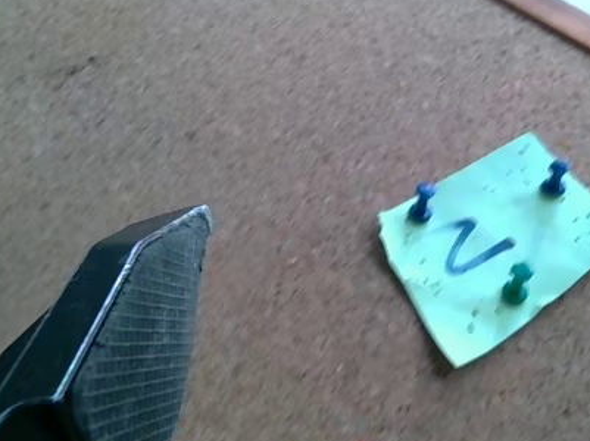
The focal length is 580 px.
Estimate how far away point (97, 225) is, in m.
0.188
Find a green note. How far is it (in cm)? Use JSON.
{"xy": [493, 222], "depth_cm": 18.7}
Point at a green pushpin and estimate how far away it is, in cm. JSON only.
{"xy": [514, 291], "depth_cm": 16.9}
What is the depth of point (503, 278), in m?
0.175
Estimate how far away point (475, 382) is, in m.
0.158
